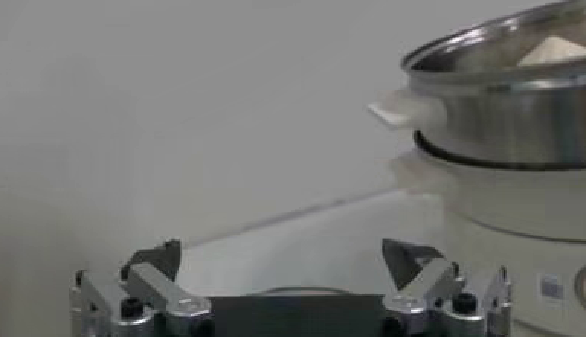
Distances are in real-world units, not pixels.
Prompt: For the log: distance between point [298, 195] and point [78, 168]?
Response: About 327 millimeters.

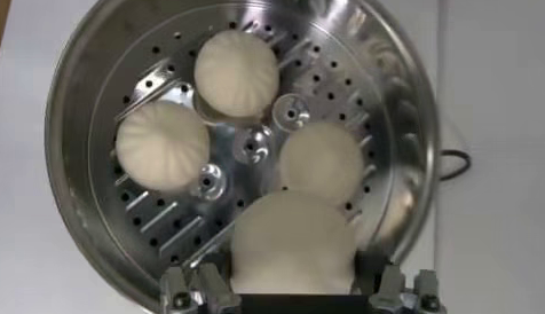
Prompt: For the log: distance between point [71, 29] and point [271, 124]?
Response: About 326 millimeters.

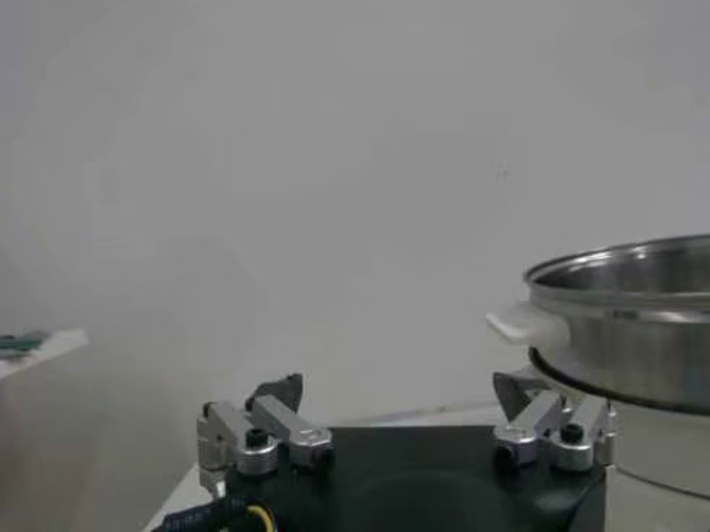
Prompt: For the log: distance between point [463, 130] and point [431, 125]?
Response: About 45 millimeters.

